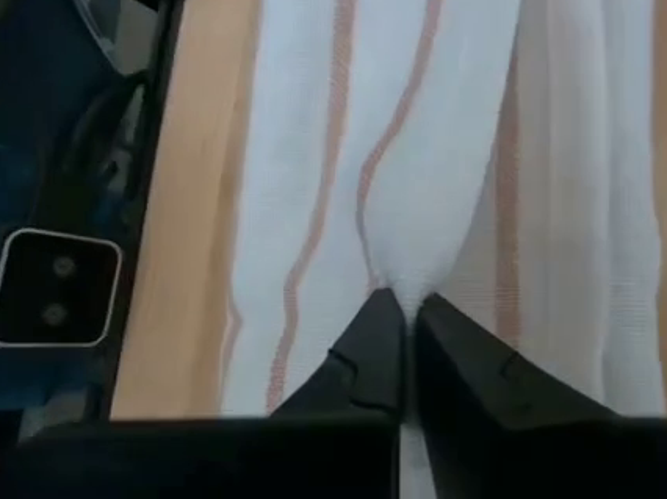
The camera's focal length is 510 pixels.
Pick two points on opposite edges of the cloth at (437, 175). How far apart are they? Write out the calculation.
Real size: about 12.8 cm
Edges: (245, 175), (650, 175)
Size in pixels = 650 - 245 = 405 px
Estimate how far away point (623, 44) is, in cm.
12.8
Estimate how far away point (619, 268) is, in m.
0.12
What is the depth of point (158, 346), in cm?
20.1
